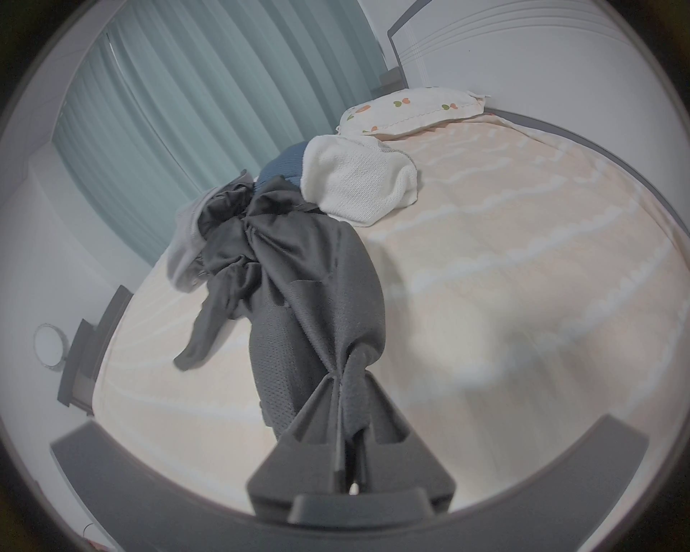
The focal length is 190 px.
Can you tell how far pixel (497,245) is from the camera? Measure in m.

0.132

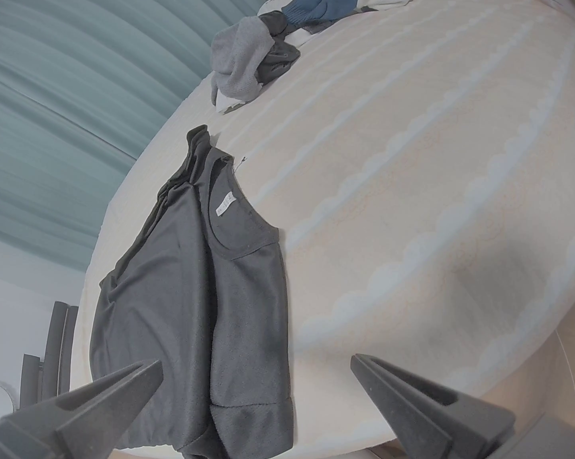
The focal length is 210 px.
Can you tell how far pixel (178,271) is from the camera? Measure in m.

0.241

